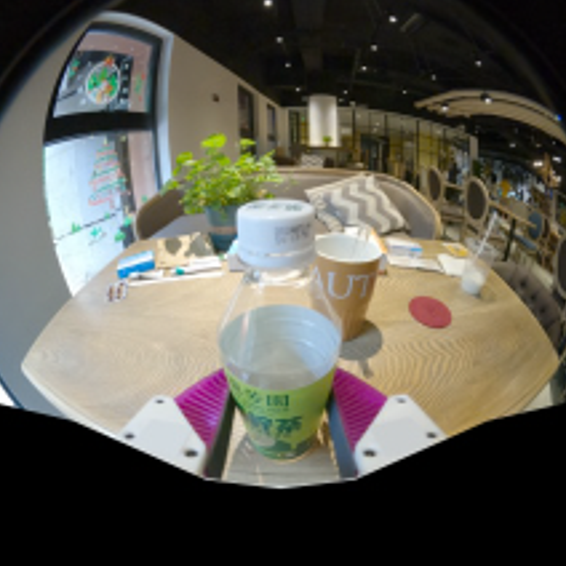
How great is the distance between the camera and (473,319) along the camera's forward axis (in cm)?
32.2

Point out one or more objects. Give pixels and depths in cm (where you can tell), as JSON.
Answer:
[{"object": "paper cup", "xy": [348, 276], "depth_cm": 24.9}, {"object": "wooden table", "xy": [116, 340], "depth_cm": 29.9}, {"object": "clear water bottle", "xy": [278, 340]}]

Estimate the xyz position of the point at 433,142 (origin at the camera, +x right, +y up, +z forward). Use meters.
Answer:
(4.143, 3.785, 4.422)

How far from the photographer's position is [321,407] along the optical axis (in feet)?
0.360

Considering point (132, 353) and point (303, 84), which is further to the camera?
point (303, 84)

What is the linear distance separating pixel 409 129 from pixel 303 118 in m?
2.911

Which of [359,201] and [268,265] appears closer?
[268,265]

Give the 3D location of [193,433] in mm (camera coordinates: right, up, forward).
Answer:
(-34, -59, 71)

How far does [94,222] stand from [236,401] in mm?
1495

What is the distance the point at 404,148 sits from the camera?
4.768 m

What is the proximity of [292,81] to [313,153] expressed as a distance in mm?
1903

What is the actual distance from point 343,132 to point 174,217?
5386 millimetres

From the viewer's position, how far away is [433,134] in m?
4.292

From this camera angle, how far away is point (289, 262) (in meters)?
0.078

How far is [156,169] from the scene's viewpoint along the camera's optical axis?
5.085 ft

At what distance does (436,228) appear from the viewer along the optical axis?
3.317ft

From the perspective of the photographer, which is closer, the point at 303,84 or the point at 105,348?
the point at 105,348

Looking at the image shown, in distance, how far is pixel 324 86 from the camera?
11.994 ft
